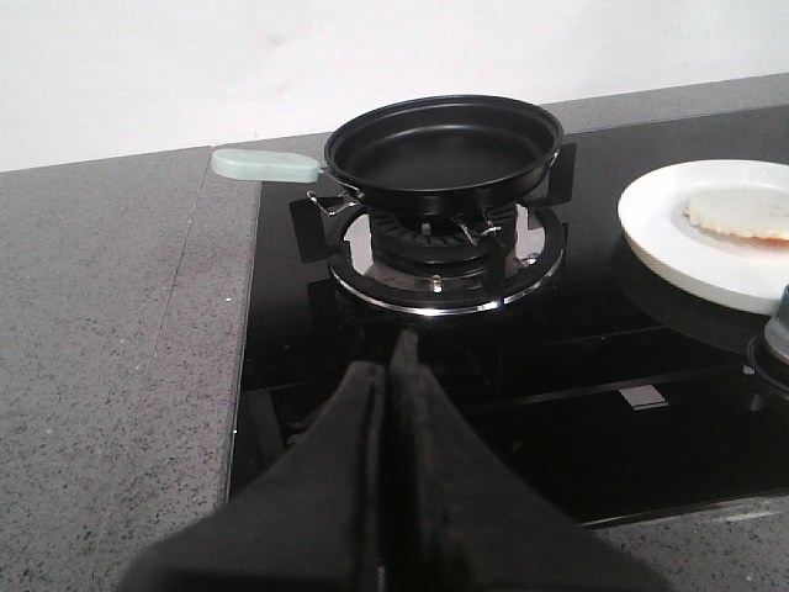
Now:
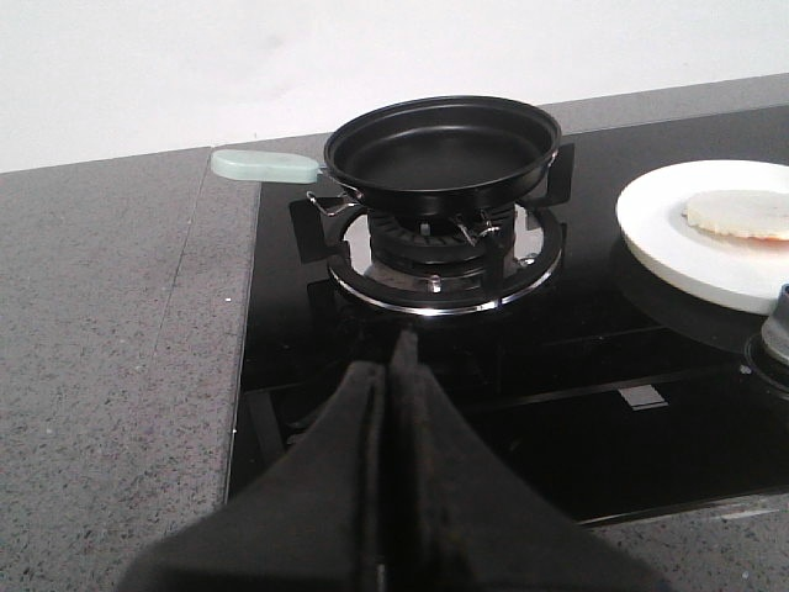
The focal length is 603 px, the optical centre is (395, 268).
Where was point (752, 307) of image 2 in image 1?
[754, 307]
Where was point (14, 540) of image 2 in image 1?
[13, 541]
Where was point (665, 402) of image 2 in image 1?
[665, 402]
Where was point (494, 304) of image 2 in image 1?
[496, 304]
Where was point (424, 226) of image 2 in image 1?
[425, 225]
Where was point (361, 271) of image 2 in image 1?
[362, 271]
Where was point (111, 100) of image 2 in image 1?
[111, 99]
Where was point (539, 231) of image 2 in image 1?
[540, 231]
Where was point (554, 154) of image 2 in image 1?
[555, 154]
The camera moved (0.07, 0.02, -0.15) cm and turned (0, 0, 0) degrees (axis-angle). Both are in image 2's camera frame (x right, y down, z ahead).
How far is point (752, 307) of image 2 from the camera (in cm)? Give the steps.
Match in image 1: (754, 307)
Lens distortion: small
Without the rotation = (754, 307) rotated by (0, 0, 0) degrees = (754, 307)
Shift in x = 754 − 752 = 2 px, too small to triangulate
Depth by eye ≈ 37.2 cm
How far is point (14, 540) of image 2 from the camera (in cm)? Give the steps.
Match in image 1: (13, 541)
Lens distortion: small
Without the rotation = (13, 541) rotated by (0, 0, 0) degrees = (13, 541)
Shift in x = 13 − 14 = -1 px, too small to triangulate
Depth by eye ≈ 29.5 cm
